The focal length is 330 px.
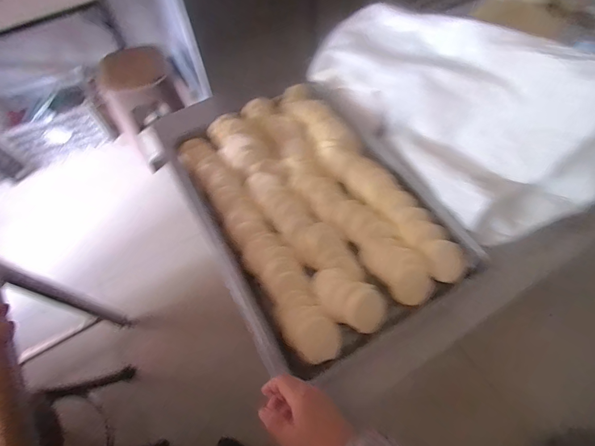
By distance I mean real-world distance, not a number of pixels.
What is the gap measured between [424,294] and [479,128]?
31.9 cm

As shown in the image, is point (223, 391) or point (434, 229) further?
point (223, 391)

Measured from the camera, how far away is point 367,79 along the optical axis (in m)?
0.716

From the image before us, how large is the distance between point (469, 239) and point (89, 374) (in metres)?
1.471

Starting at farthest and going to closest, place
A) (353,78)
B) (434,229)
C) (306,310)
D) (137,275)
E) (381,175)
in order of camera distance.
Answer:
(137,275)
(353,78)
(381,175)
(434,229)
(306,310)

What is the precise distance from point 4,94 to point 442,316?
79.06 inches

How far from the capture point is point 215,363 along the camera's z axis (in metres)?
1.416

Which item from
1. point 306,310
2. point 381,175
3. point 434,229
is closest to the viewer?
point 306,310

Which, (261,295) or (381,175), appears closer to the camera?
(261,295)

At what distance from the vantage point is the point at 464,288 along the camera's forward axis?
0.546 m

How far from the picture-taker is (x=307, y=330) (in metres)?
0.508

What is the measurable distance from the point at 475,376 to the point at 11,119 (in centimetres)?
233.0

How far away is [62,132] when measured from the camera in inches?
63.46

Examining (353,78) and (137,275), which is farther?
(137,275)

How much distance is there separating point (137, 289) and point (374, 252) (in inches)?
51.62

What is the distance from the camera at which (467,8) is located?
0.766 m

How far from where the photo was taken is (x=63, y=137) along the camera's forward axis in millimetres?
1636

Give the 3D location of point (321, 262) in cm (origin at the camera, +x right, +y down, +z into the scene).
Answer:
(4.3, 7.0, 57.6)

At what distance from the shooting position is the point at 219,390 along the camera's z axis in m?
1.387

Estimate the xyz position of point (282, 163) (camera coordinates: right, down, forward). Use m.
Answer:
(-0.032, -0.123, 0.685)

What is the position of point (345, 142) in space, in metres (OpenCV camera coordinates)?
(0.103, -0.172, 0.699)

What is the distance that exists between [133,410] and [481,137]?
135.4 cm

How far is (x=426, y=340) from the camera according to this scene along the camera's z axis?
1.784ft
